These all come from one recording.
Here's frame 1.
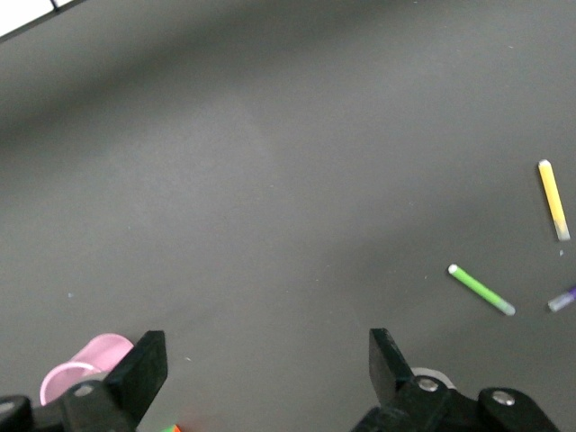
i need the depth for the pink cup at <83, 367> approx. 477 millimeters
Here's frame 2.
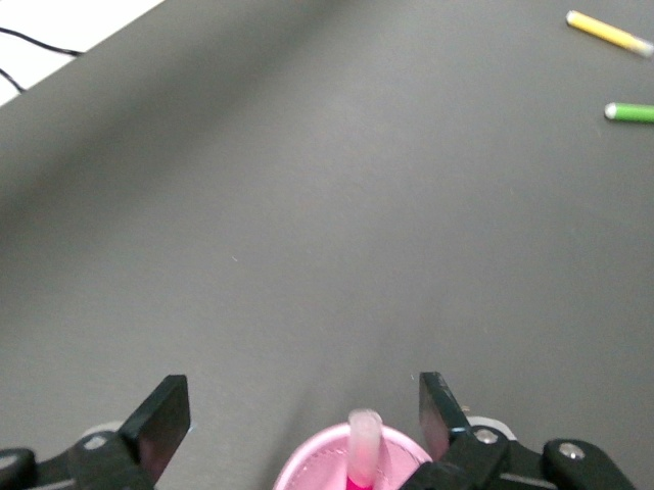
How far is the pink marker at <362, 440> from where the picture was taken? approx. 242 millimeters
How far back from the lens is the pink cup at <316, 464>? approx. 260 millimeters
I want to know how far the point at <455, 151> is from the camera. approx. 444 millimeters
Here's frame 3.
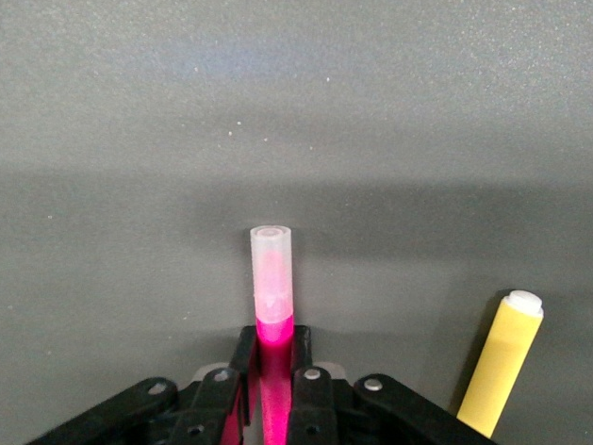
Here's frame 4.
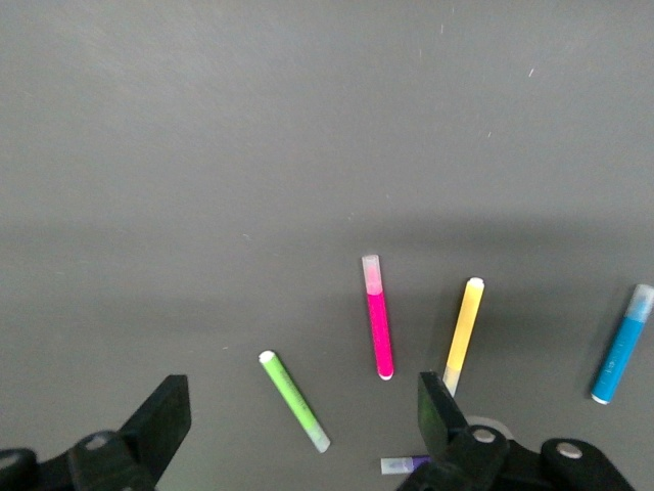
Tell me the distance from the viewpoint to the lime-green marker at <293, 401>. approx. 413 millimeters
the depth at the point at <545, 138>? approx. 340 millimeters
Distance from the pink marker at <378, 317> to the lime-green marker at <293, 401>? approx. 129 millimeters
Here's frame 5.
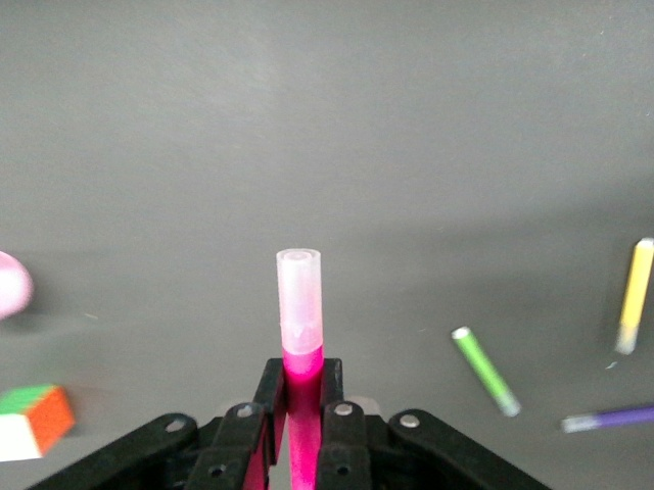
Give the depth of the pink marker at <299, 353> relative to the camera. approx. 141 millimeters
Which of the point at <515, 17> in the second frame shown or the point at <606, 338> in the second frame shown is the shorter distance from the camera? the point at <606, 338> in the second frame shown
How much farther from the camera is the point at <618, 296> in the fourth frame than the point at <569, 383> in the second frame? 65 millimeters
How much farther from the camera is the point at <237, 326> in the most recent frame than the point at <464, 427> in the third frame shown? 387 millimeters
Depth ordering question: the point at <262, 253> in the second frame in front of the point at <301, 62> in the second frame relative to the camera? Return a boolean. true
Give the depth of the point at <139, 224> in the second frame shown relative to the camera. approx. 353 millimeters
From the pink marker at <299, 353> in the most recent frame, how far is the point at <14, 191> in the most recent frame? approx. 470 millimeters
